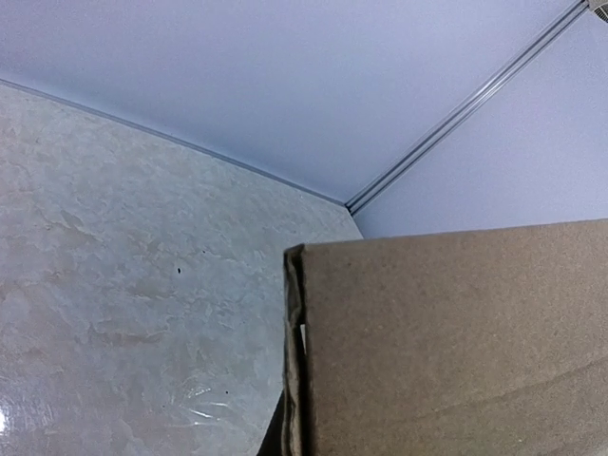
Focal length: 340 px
depth gap point (262, 212) vs point (69, 236) = 295 mm.
range point (365, 105) to point (312, 90) = 137 mm.
range to point (508, 49) = 644 mm.
spatial distance point (262, 212) to point (508, 49) = 716 mm.
Euclidean point (69, 236)–point (212, 371) = 196 mm.
camera range gap point (356, 190) over point (312, 90) = 326 mm.
depth of point (212, 371) = 305 mm.
